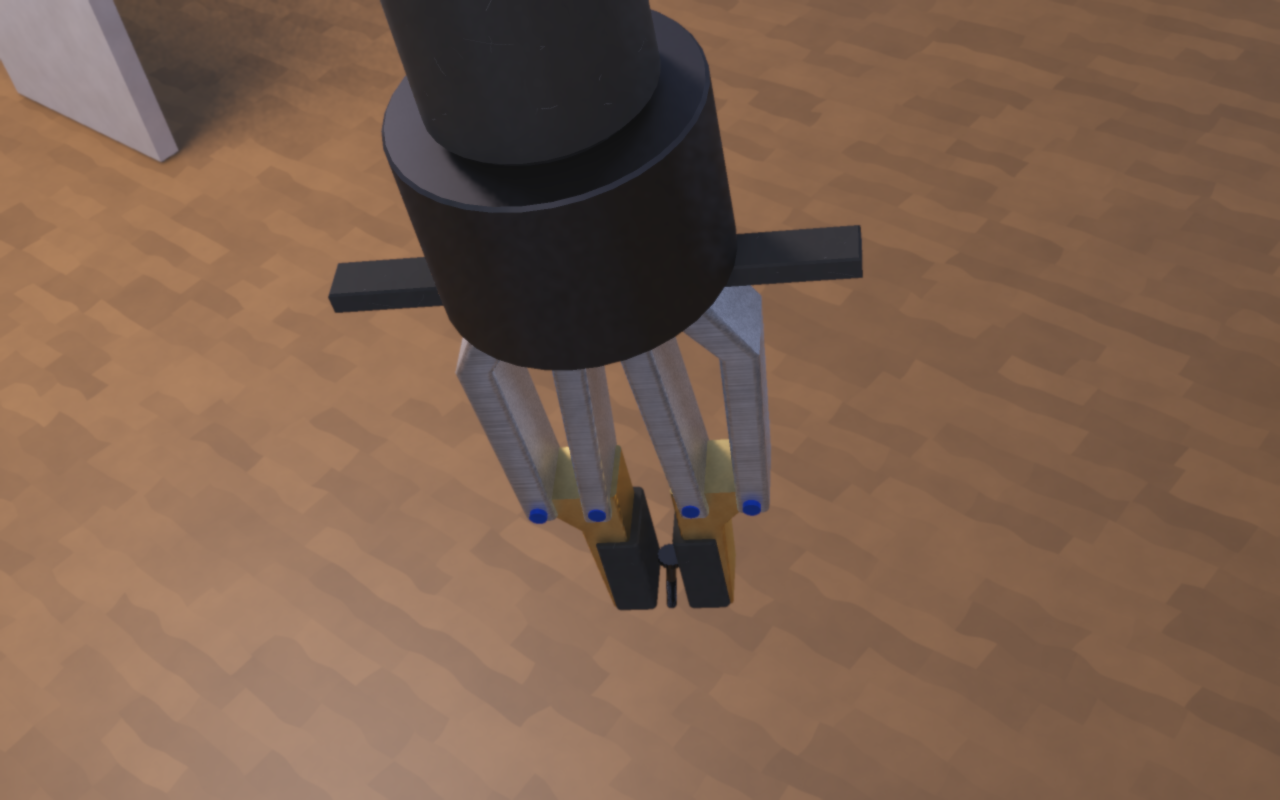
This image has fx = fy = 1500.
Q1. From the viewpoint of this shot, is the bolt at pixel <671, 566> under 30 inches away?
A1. yes

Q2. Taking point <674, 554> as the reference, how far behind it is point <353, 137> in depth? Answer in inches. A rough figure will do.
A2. 65 inches

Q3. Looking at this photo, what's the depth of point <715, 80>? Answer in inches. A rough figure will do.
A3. 80 inches

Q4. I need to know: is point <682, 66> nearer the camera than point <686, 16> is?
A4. yes

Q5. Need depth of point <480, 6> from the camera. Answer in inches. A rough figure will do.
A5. 10 inches

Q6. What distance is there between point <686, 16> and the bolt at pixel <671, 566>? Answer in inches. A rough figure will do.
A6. 73 inches

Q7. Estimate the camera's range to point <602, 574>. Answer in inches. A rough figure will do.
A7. 16 inches

